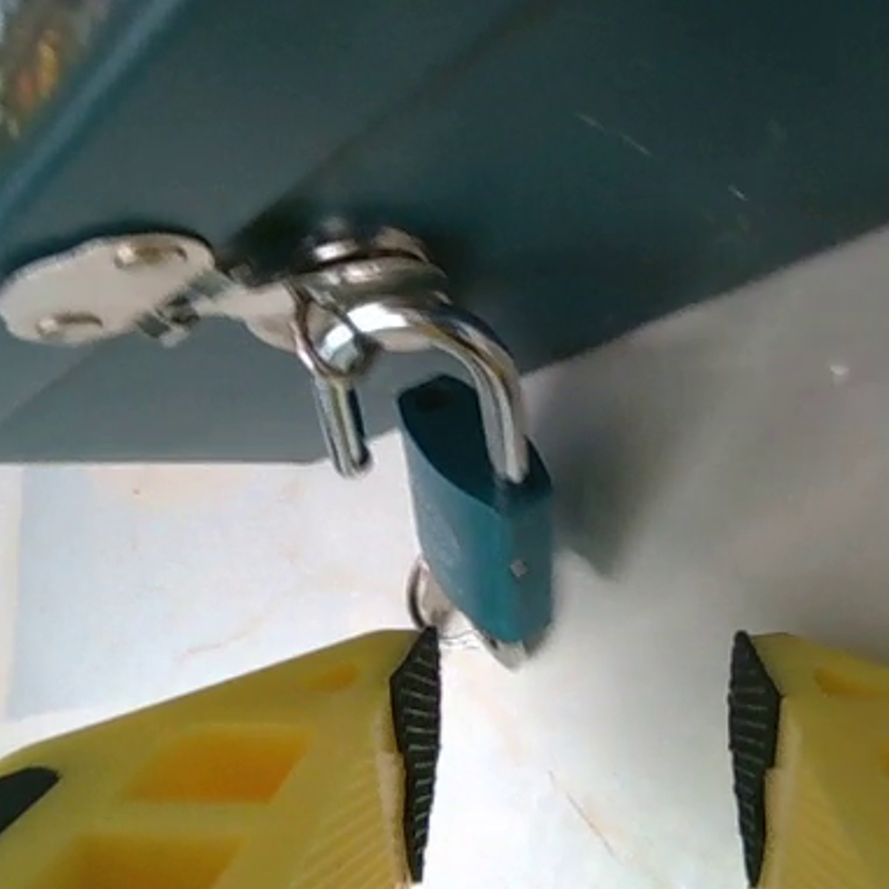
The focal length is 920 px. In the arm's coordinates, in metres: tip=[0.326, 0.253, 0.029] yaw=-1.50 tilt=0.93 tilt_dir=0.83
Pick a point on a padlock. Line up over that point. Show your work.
Padlock: at (477, 521)
Going straight down, the gripper lands at: (691, 655)
Gap right in the picture: about -0.011 m
Gap up in the picture: about 0.015 m
Picture right, in the arm's axes = (cos(yaw), sin(yaw)) = (cos(-1.50), sin(-1.50)) = (0.071, -0.997)
Picture up, in the arm's axes = (-sin(yaw), cos(yaw)) = (0.997, 0.071)
Move = gap right * picture right + gap up * picture up = -0.011 * (0.071, -0.997) + 0.015 * (0.997, 0.071) = (0.014, 0.012) m
Target = tip + move = (0.326, 0.253) + (0.014, 0.012) = (0.340, 0.265) m
Length of the move = sqrt(0.014^2 + 0.012^2) = 0.018 m
Lined up to begin with (within 0.02 m)? 0.018 < 0.02, so yes
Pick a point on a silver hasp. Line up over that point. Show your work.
Silver hasp: at (218, 288)
Going straight down, the gripper lands at: (691, 655)
Gap right in the picture: about -0.007 m
Gap up in the picture: about 0.036 m
Picture right, in the arm's axes = (cos(yaw), sin(yaw)) = (cos(-1.50), sin(-1.50)) = (0.071, -0.997)
Picture up, in the arm's axes = (-sin(yaw), cos(yaw)) = (0.997, 0.071)
Move = gap right * picture right + gap up * picture up = -0.007 * (0.071, -0.997) + 0.036 * (0.997, 0.071) = (0.035, 0.010) m
Target = tip + move = (0.326, 0.253) + (0.035, 0.010) = (0.361, 0.263) m
Length of the move = sqrt(0.035^2 + 0.010^2) = 0.036 m
Lined up to begin with (within 0.02 m)? 0.036 >= 0.02, so no
